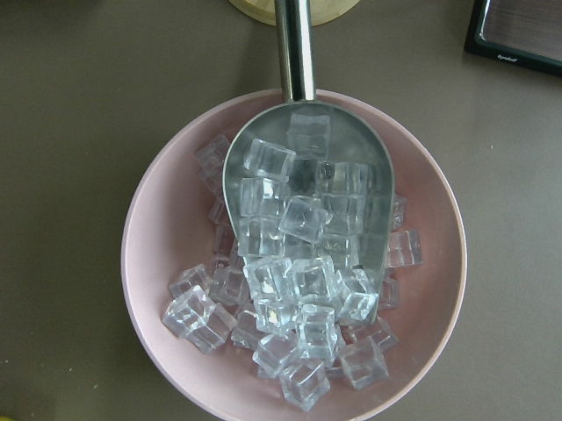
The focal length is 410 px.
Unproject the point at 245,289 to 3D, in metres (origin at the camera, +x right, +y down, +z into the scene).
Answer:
(-0.024, 0.054, 0.271)

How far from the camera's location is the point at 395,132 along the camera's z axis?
24.0cm

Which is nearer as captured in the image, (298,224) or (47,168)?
(298,224)

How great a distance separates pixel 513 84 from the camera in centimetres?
34.3

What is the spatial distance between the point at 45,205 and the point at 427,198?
293mm

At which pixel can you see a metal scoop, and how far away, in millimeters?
(294, 53), 215 millimeters

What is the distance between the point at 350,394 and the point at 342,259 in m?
0.086

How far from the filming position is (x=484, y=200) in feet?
1.105

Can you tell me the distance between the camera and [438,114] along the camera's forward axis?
340 millimetres

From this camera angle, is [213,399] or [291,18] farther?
[213,399]

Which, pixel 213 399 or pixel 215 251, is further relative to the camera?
pixel 215 251

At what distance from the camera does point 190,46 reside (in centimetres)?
33.8

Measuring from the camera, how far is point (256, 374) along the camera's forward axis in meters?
0.274

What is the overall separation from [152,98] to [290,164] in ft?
0.515

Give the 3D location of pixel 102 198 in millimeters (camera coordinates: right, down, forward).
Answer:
(-146, -9, 330)

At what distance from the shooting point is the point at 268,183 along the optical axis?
24.5cm

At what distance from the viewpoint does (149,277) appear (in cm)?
25.3

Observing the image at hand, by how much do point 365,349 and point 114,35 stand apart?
0.313 metres

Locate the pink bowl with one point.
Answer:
[159,264]
